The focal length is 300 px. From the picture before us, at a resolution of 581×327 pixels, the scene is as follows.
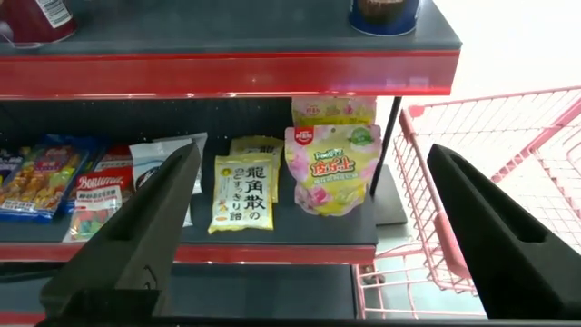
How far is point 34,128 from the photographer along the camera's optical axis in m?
0.76

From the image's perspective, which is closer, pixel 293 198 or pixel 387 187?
pixel 293 198

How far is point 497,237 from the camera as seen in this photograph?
0.08 meters

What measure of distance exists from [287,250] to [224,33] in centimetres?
43.7

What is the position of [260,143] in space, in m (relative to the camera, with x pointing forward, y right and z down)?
(0.730, -0.075, -0.049)

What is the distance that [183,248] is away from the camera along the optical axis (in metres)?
0.60

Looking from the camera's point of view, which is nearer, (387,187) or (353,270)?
(353,270)

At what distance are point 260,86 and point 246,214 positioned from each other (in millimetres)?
386

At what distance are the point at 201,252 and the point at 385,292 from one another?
2.123ft

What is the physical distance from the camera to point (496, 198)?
0.09 metres

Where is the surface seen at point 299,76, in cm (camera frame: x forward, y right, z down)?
(27.4, 0.8, -8.0)

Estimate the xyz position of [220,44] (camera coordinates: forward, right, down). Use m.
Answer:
(0.270, -0.064, -0.108)

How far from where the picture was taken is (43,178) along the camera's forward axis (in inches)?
26.26

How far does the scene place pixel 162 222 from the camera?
0.09 metres

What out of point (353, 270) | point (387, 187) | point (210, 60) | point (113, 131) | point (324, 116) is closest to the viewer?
point (210, 60)

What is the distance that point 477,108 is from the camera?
577 mm

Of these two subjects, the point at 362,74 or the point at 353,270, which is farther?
the point at 353,270

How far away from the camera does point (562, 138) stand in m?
0.62

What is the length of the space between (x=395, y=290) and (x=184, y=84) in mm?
948

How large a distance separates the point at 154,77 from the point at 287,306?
0.79m

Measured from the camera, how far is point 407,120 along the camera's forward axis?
1.675 ft

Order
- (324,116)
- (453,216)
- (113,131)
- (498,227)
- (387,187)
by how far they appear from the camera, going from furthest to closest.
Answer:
(387,187) > (113,131) > (324,116) > (453,216) > (498,227)

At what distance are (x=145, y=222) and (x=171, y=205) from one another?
13mm
